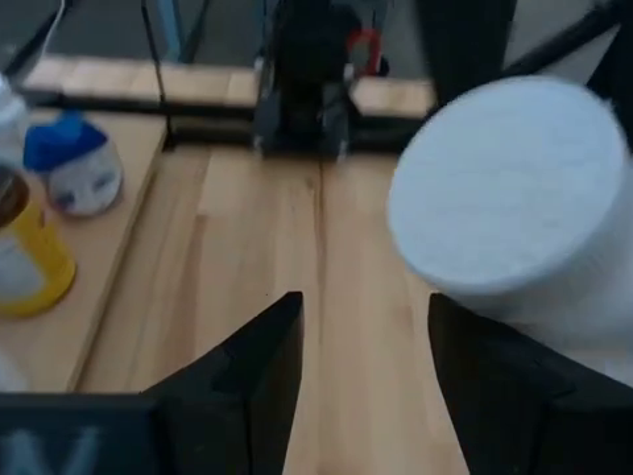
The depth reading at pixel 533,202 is 7.7 cm.
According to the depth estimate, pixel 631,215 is 7.2 cm from the camera.
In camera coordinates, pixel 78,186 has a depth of 37.9 cm.
